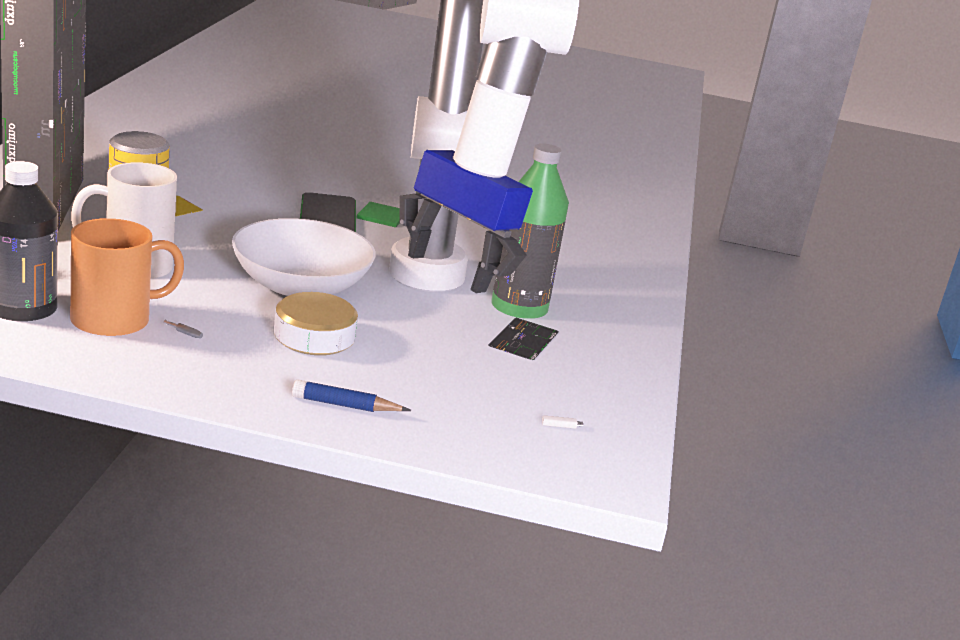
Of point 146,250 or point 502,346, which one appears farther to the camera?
point 502,346

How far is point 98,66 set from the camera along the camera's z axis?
2.07 meters

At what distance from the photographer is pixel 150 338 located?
1.30m

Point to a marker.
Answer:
(343, 397)

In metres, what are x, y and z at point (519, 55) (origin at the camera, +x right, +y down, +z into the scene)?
(0.034, -0.225, 1.096)

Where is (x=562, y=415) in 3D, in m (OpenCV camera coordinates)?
(0.082, 0.095, 1.281)

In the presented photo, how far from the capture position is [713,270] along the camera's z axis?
3.86 metres

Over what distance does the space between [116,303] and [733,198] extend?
3006mm

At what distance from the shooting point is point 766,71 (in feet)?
12.62

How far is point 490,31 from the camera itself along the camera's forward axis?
108.7cm

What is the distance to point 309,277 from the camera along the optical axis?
137.2 centimetres

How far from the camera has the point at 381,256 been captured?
1.56 metres

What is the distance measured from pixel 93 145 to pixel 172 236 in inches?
16.00

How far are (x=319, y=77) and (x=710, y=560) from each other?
1187mm

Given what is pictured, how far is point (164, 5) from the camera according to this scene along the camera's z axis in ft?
7.50

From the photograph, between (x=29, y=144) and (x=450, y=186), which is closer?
(x=450, y=186)

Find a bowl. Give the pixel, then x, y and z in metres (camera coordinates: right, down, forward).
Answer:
[302, 255], at (-0.208, -0.075, 1.504)

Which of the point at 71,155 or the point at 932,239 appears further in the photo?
the point at 932,239

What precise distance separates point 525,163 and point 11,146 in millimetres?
802
